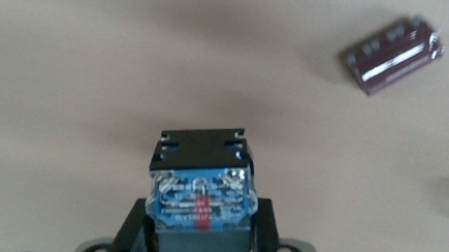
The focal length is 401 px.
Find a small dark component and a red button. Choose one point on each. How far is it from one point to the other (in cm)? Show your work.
Small dark component: at (394, 54), depth ≈ 23.7 cm
Red button: at (204, 212), depth ≈ 13.8 cm
Gap in the image plane ≈ 12.2 cm
Depth gap = 23.7 - 13.8 = 9.9 cm
Straight-line distance = sqrt(gap in the image plane^2 + depth gap^2) = sqrt(12.2^2 + 9.9^2) = 15.7 cm
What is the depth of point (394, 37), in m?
0.239
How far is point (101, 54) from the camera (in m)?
0.264
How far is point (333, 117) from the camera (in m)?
0.273
